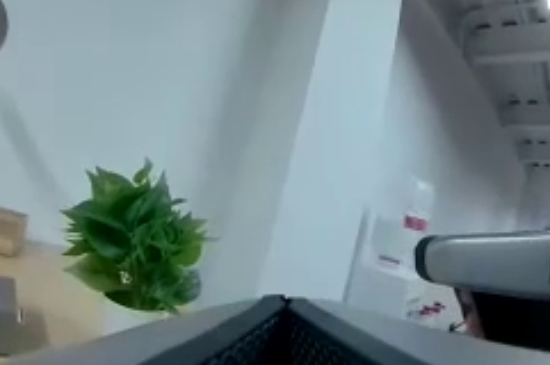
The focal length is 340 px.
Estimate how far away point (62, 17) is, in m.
0.821
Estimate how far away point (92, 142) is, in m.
0.901
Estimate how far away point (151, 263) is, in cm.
43.9
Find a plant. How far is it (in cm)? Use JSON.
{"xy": [133, 245], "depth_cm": 41.7}
